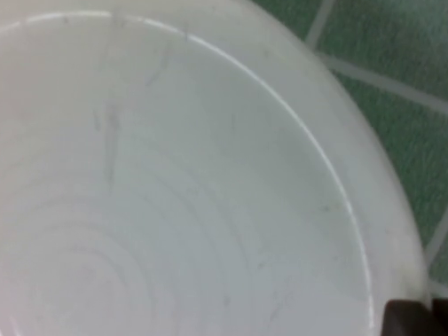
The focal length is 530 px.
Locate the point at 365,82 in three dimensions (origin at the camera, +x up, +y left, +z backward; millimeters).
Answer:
(23, -38, -149)

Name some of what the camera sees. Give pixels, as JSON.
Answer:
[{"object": "white plate", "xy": [137, 218]}]

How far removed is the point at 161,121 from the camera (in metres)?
0.148

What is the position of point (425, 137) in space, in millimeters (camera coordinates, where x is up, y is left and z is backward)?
(8, -54, -148)

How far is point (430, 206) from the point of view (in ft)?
0.488

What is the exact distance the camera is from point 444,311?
0.348ft

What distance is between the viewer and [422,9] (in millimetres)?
146

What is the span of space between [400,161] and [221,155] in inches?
1.94

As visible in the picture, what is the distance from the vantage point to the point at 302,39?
15.2 cm

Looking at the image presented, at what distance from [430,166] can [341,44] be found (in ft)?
0.135

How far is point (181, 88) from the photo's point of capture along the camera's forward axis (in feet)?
0.483

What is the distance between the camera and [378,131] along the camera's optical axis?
0.150 meters

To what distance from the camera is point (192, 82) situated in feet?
0.482

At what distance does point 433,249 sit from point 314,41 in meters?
0.066

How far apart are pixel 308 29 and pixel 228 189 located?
0.050 metres
